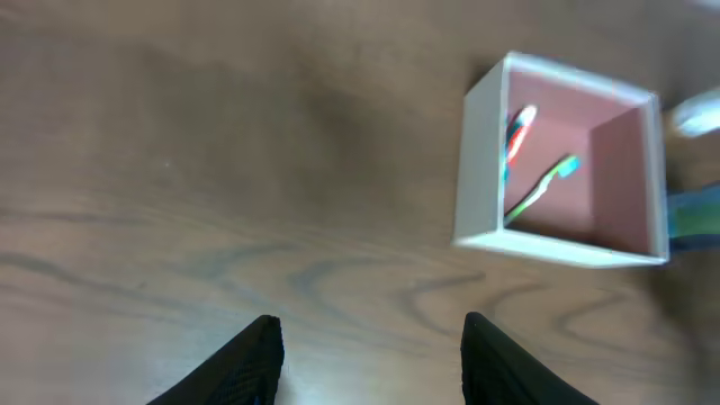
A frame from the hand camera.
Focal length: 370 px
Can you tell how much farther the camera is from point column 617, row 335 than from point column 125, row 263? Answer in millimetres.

100 millimetres

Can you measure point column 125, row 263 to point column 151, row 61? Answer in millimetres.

213 millimetres

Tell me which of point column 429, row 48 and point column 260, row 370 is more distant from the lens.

Point column 429, row 48

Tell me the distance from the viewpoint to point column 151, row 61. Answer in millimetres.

385 millimetres

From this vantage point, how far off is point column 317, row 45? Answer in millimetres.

434 millimetres

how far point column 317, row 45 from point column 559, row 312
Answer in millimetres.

427 millimetres

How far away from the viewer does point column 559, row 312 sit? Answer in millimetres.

429 millimetres

